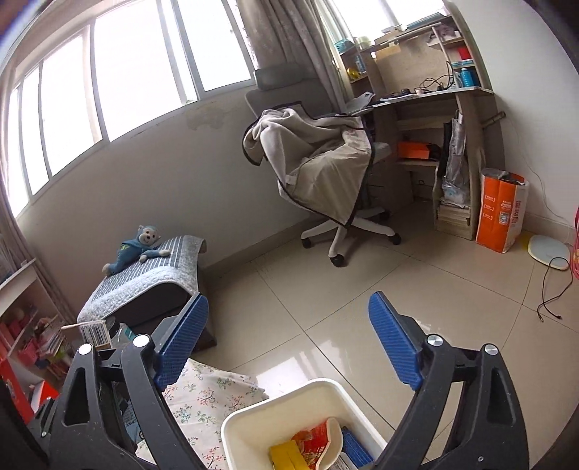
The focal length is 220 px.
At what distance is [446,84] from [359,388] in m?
1.471

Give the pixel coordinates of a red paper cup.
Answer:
(318,438)

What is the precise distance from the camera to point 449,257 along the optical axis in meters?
0.800

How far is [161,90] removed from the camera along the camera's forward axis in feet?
3.212

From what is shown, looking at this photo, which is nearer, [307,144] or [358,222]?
[307,144]

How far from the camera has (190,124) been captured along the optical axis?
3.527 feet

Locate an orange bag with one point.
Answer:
[501,213]

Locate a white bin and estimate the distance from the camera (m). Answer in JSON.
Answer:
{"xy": [253, 412], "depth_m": 0.289}

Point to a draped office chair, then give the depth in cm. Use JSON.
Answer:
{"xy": [326, 163], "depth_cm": 81.0}

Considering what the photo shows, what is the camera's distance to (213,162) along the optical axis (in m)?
1.191

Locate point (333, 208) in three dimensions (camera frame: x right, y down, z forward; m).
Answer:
(0.168, -0.109, 0.851)

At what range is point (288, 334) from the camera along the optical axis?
30.34 inches

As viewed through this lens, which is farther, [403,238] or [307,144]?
[403,238]

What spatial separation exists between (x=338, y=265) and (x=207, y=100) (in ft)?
3.884

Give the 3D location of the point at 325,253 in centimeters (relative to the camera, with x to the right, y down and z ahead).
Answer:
(19.5, 9.2, 119.4)

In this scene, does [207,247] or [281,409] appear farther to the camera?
[207,247]

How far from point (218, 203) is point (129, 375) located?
50.78 inches

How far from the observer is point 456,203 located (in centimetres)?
85.4

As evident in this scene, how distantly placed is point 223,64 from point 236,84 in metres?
0.195

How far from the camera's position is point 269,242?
4.721ft

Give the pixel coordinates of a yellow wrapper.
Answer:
(286, 456)

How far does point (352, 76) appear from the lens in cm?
129.5
